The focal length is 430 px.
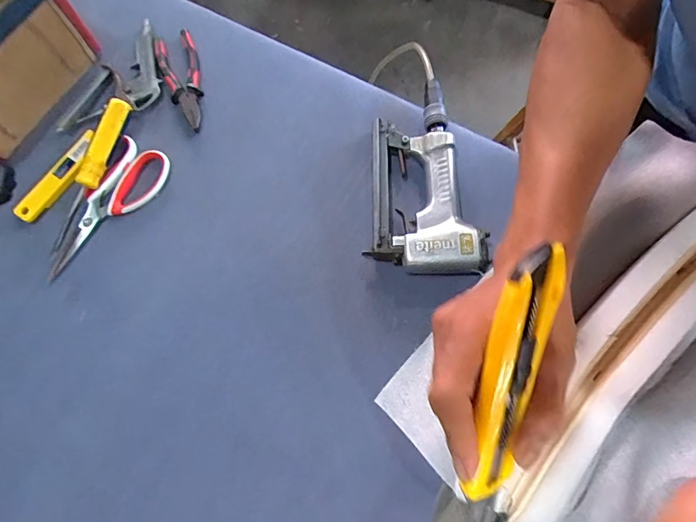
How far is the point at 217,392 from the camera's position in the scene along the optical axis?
458 millimetres

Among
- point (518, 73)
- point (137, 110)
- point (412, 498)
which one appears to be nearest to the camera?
point (412, 498)

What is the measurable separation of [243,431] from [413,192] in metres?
0.327

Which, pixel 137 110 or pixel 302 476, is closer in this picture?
pixel 302 476

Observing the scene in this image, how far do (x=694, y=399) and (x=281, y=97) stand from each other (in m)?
0.515

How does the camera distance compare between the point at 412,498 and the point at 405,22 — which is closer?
the point at 412,498

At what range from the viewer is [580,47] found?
0.955ft

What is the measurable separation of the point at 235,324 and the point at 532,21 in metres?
1.555

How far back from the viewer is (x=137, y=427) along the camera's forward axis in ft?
1.480

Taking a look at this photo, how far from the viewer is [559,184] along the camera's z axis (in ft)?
0.935

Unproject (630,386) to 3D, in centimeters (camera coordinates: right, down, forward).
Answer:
(17.6, 7.8, 26.6)

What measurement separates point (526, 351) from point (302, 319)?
0.987ft

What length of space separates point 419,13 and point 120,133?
49.47 inches

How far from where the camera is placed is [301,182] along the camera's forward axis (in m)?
0.526

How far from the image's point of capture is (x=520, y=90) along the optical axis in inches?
55.17

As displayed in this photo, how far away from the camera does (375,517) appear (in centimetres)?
41.8

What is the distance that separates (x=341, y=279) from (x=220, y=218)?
16.5 cm

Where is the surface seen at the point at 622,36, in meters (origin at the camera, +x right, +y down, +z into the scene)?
(0.187, -0.153, 0.291)

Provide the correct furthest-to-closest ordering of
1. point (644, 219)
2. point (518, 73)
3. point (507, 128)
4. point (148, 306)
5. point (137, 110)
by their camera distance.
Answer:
1. point (518, 73)
2. point (507, 128)
3. point (137, 110)
4. point (148, 306)
5. point (644, 219)

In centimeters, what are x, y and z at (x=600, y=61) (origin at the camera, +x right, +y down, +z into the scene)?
(17.0, -13.4, 28.7)

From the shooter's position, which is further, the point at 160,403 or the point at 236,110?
the point at 236,110

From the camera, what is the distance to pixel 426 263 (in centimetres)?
46.2

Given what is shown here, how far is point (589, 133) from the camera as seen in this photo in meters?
0.287
